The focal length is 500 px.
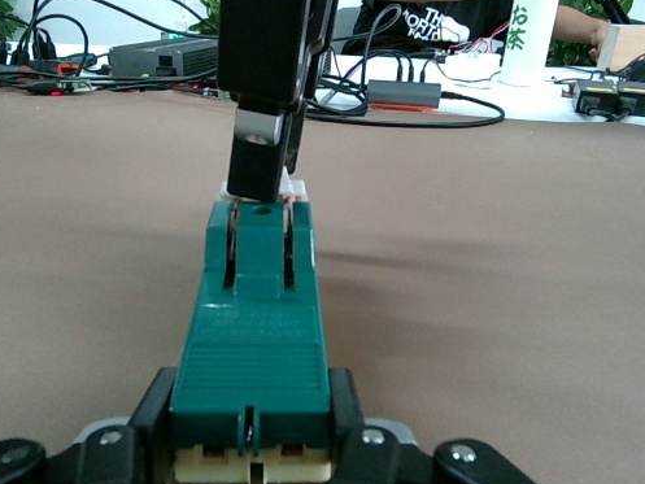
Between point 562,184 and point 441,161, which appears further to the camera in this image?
point 441,161

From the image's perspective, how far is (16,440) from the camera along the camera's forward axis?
4.31 inches

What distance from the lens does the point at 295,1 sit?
15.7 centimetres

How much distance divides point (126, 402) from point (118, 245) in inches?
4.97

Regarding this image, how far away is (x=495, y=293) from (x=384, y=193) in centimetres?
13.6

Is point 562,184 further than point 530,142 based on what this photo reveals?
No

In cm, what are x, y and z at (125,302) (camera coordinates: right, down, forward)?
(-9.1, 2.8, 22.8)

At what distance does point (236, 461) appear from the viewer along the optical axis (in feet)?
0.448

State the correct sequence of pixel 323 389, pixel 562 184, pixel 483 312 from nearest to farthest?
pixel 323 389
pixel 483 312
pixel 562 184

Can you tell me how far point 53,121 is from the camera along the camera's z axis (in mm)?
528

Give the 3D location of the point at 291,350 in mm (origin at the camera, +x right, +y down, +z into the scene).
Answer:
(-10, 33, 156)

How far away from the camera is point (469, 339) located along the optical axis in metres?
0.216

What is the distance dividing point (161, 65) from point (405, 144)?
42.4cm

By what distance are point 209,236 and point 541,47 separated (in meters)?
0.869

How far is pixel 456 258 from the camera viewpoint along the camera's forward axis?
28.0 cm

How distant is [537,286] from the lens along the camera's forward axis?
0.258 metres

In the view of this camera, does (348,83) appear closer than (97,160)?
No

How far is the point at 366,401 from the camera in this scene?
0.181 m

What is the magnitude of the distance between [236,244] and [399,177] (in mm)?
235

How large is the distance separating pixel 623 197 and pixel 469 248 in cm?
16.4

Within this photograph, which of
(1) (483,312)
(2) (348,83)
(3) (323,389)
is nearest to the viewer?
(3) (323,389)

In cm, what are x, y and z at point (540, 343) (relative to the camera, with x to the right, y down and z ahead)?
(9.1, 4.2, 21.6)

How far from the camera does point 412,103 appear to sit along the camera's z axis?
65.6 cm
